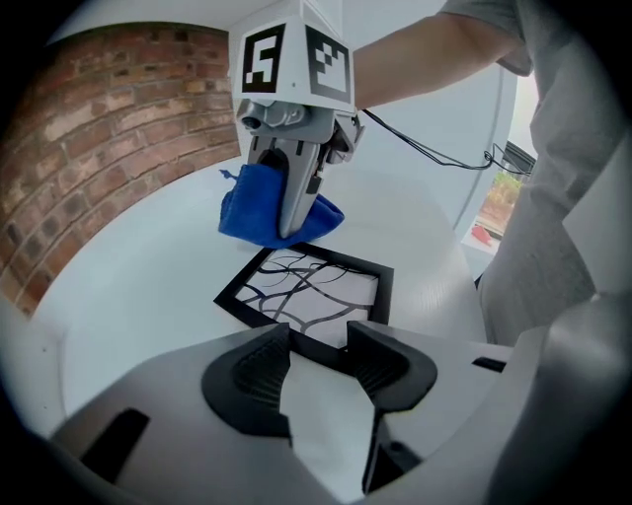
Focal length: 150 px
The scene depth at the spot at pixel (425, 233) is 22.0 centimeters.
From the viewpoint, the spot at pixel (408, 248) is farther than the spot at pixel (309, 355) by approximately 9.4 centimeters.
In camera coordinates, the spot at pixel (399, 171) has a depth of 48.2 centimeters.
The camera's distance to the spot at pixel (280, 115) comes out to 9.1 centimeters.
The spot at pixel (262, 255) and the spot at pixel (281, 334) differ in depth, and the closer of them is the spot at pixel (281, 334).
